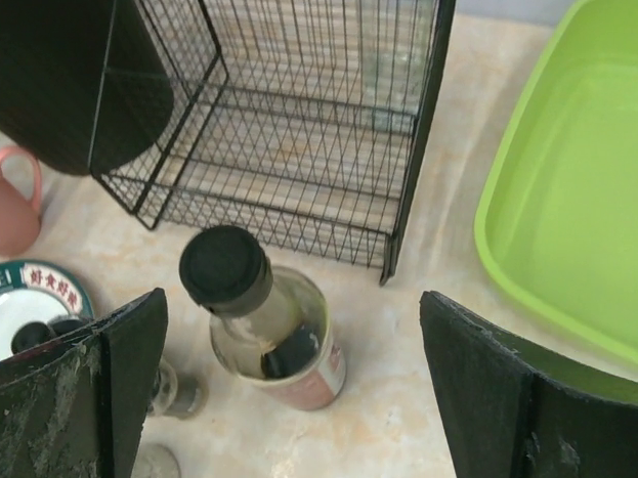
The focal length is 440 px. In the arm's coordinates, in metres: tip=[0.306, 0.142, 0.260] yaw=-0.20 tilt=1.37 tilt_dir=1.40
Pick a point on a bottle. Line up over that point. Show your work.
Bottle: pixel (272, 340)
Going straight down, the gripper lands at: (322, 368)
Gap right in the picture ≈ -0.019 m
Gap up in the picture ≈ 0.004 m
Picture right, in the arm's axes = (cos(yaw), sin(yaw)) = (cos(-0.20), sin(-0.20)) = (0.980, -0.199)
Picture up, in the arm's axes = (-sin(yaw), cos(yaw)) = (0.199, 0.980)
Move = gap right × picture right + gap up × picture up = -0.019 × (0.980, -0.199) + 0.004 × (0.199, 0.980) = (-0.018, 0.008) m
New position = tip + move = (0.306, 0.142) + (-0.018, 0.008) = (0.288, 0.150) m
Length of the move = √((-0.018)² + 0.008²) = 0.01970 m
Lined up before the move (within 0.02 m)? 0.01970 < 0.02, so yes
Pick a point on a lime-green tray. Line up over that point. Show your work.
Lime-green tray: pixel (606, 214)
Going straight down, the gripper lands at: (322, 368)
Gap right in the picture ≈ 0.252 m
Gap up in the picture ≈ 0.160 m
Picture right, in the arm's axes = (cos(yaw), sin(yaw)) = (cos(-0.20), sin(-0.20)) = (0.980, -0.199)
Picture up, in the arm's axes = (-sin(yaw), cos(yaw)) = (0.199, 0.980)
Move = gap right × picture right + gap up × picture up = 0.252 × (0.980, -0.199) + 0.160 × (0.199, 0.980) = (0.279, 0.107) m
New position = tip + move = (0.306, 0.142) + (0.279, 0.107) = (0.585, 0.249) m
Length of the move = √(0.279² + 0.107²) = 0.299 m
Lined up before the move (within 0.02 m)? 0.299 ≥ 0.02, so no
